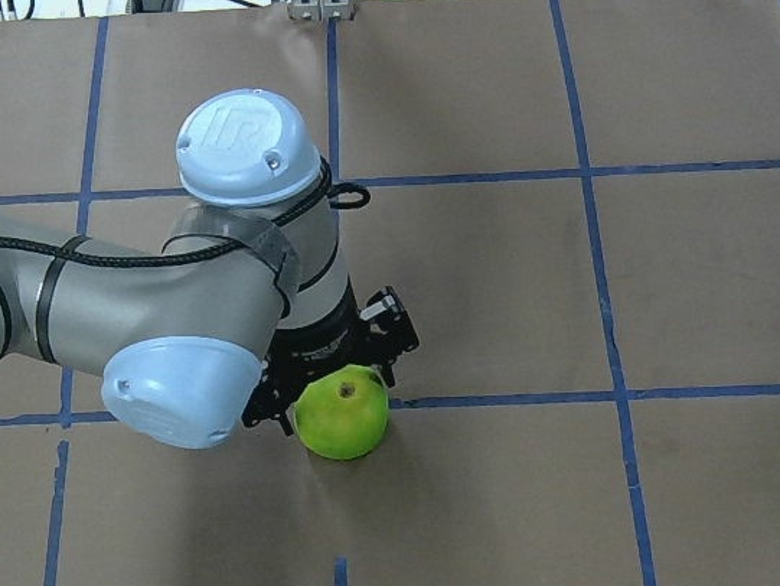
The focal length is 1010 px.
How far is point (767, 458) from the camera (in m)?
0.840
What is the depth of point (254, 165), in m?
0.526
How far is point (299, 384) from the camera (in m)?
0.747
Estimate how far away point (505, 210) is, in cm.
95.4
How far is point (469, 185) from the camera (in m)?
0.979
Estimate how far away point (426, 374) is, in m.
0.894
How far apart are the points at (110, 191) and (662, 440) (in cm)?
57.0
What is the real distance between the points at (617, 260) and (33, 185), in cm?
57.0
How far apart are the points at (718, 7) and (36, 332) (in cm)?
84.8
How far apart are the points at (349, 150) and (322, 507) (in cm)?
37.3
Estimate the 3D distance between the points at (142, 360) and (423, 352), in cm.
43.7
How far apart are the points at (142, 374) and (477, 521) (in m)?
0.409
